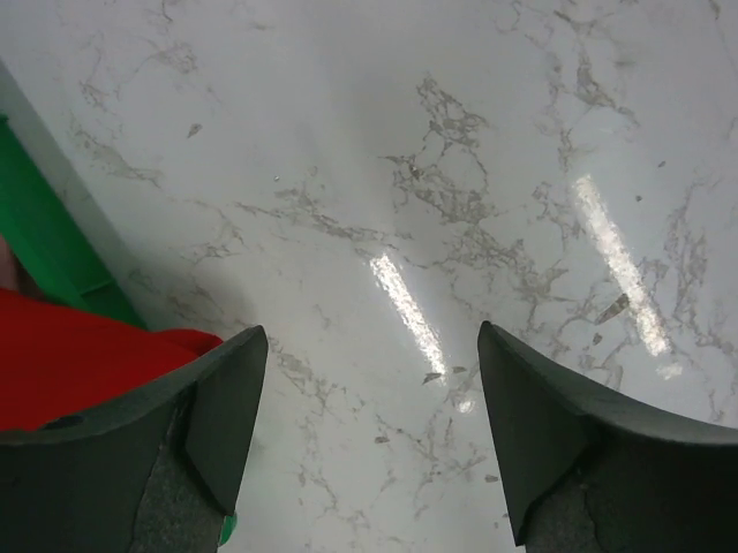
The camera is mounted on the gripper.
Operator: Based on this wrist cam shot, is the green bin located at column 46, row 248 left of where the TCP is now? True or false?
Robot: true
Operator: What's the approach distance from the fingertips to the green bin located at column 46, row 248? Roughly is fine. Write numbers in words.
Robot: one hundred eleven millimetres
